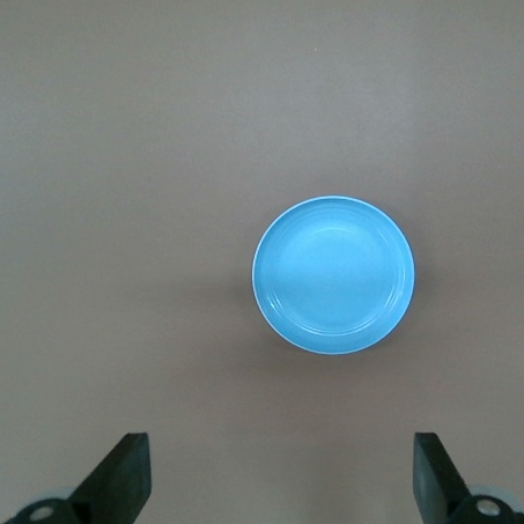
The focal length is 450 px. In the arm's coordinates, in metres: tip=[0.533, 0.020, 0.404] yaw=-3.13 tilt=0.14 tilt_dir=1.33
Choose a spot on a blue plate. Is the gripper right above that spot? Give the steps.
Blue plate: pixel (332, 277)
Where the gripper would land: (314, 250)
Offset right in the picture ≈ 0.022 m
Offset up in the picture ≈ -0.034 m
Picture right, in the arm's axes = (cos(yaw), sin(yaw)) = (cos(-3.13), sin(-3.13)) = (-1.000, -0.012)
Picture up, in the arm's axes = (-sin(yaw), cos(yaw)) = (0.012, -1.000)
Move = offset right · picture right + offset up · picture up = 0.022 · (-1.000, -0.012) + (-0.034) · (0.012, -1.000) = (-0.022, 0.034) m
Goal = tip + move = (0.533, 0.020) + (-0.022, 0.034) = (0.511, 0.054) m
Length of the move = √((-0.022)² + 0.034²) = 0.040 m
Lined up (within 0.02 m)? 0.040 ≥ 0.02, so no
